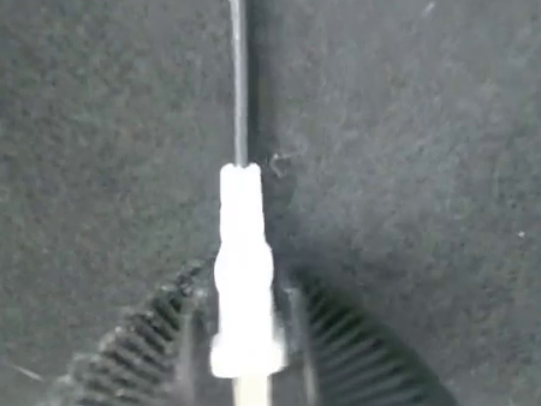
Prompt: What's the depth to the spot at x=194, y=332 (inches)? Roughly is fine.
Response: 4 in

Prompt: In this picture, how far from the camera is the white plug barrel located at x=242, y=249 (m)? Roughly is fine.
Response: 0.10 m

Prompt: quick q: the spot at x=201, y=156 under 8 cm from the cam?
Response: no

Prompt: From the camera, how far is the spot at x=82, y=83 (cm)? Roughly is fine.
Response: 11 cm

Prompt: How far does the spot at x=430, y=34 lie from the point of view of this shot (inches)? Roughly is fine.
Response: 4 in

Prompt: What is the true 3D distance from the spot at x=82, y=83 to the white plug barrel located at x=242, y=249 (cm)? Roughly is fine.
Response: 4 cm

